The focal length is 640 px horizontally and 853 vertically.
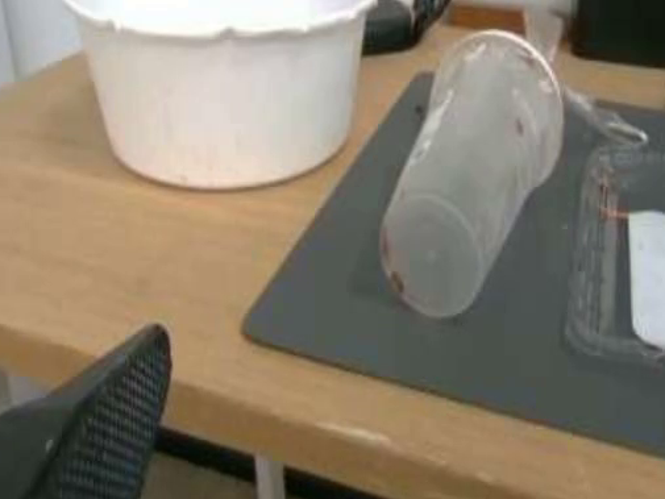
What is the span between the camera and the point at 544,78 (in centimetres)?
38.9

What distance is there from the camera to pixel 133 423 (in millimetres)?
108

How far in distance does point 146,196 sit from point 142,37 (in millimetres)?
86

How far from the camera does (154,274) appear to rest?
0.37m

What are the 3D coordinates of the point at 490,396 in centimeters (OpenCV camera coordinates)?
(7.3, 5.1, 29.0)

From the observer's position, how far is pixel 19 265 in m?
0.38

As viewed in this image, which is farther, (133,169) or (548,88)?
(133,169)

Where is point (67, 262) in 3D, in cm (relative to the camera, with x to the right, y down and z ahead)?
(-15.2, 0.6, 38.2)

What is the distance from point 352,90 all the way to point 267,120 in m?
0.08

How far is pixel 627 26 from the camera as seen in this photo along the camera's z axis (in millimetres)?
682

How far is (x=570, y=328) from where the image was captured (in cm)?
32.1

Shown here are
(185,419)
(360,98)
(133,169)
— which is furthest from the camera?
(360,98)

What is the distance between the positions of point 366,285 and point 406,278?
3.5 centimetres

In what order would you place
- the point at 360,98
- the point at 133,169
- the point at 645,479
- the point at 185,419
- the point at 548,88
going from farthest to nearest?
the point at 360,98
the point at 133,169
the point at 548,88
the point at 185,419
the point at 645,479

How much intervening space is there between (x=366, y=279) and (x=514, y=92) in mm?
119

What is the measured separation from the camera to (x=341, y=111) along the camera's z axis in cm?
47.8

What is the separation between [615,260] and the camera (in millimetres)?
375

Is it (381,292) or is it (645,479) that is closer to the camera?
(645,479)

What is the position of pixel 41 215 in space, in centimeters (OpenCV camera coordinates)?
(-18.6, -1.6, 42.6)

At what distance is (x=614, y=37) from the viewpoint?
0.69m

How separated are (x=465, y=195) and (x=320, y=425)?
11.1cm

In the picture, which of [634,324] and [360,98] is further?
[360,98]

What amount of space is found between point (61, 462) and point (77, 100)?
54.6 cm
